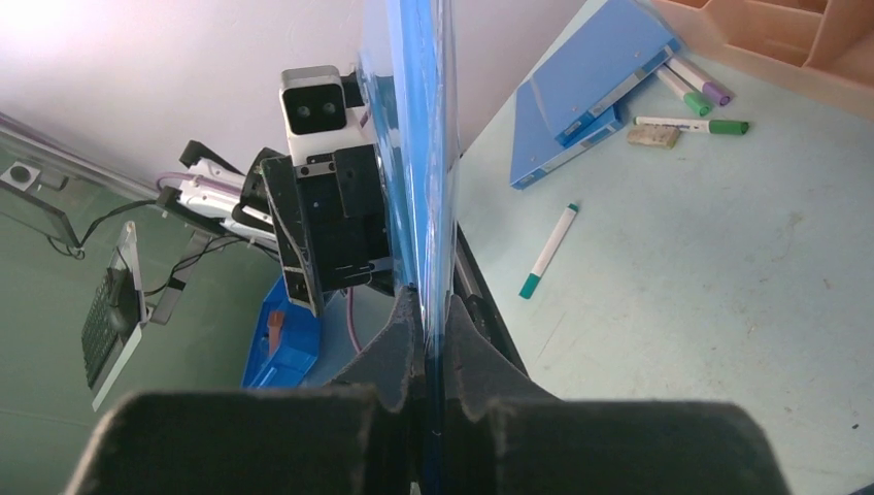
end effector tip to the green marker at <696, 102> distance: 414 millimeters
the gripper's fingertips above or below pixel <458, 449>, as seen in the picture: above
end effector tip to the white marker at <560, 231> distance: 393 millimeters
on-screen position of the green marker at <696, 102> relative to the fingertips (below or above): above
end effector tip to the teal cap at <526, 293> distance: 386 millimeters
